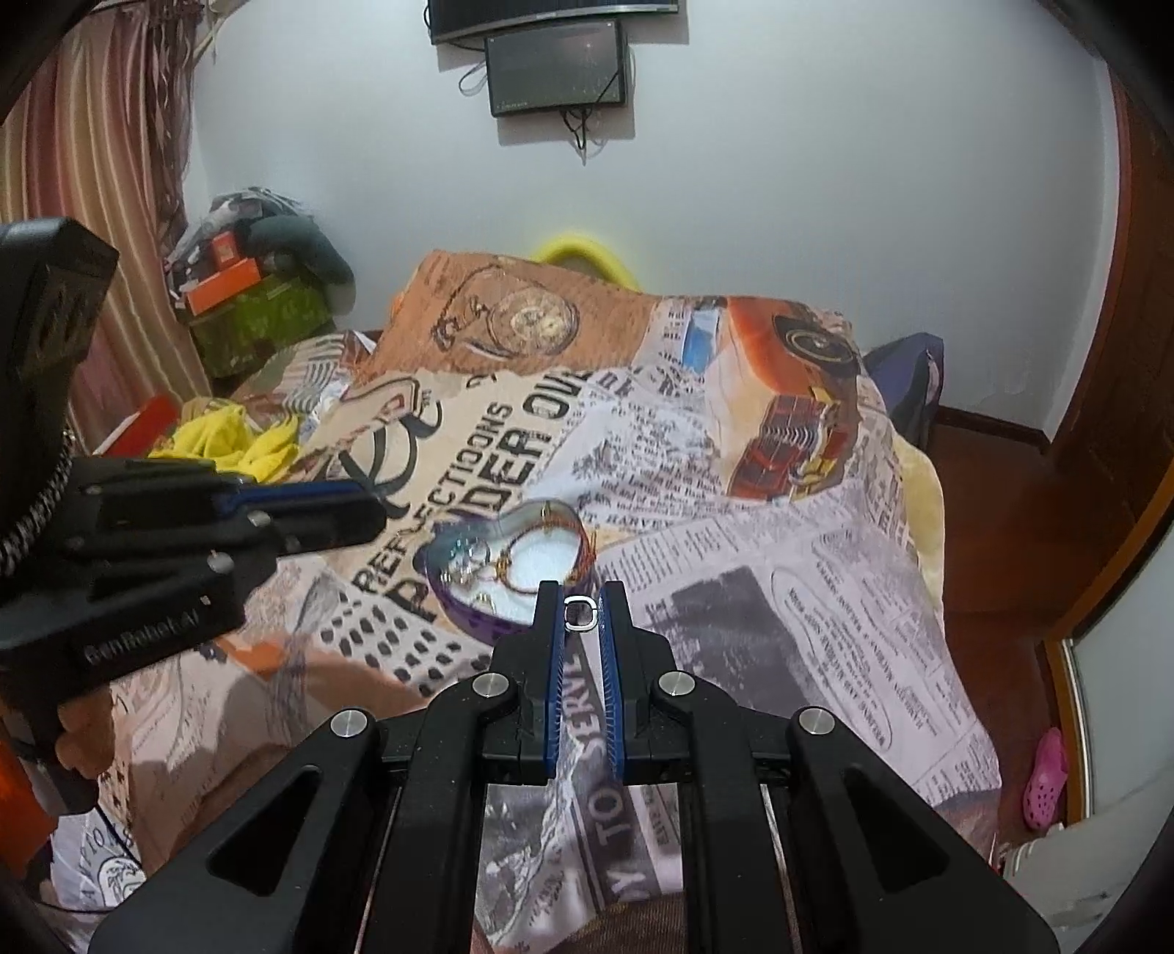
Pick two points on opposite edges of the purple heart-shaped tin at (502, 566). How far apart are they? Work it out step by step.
Real size ≈ 9.7 cm
Opposite edges: (438, 599), (582, 526)
Size in pixels = sqrt((582 - 438)^2 + (599 - 526)^2) = 161 px
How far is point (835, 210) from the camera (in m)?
0.999
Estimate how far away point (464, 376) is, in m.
0.543
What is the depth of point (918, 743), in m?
0.156
